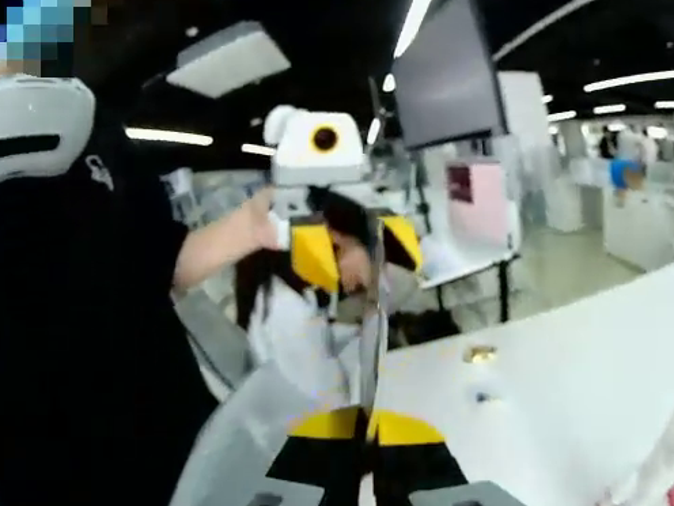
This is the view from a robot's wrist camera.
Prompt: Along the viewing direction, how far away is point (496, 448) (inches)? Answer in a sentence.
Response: The distance from the camera to point (496, 448) is 11.8 inches.

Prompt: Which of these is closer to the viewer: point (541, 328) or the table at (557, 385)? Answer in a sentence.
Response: Comparing how far point (541, 328) and the table at (557, 385) are from the camera, the nearer is the table at (557, 385).

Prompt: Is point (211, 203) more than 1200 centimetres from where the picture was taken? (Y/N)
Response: N

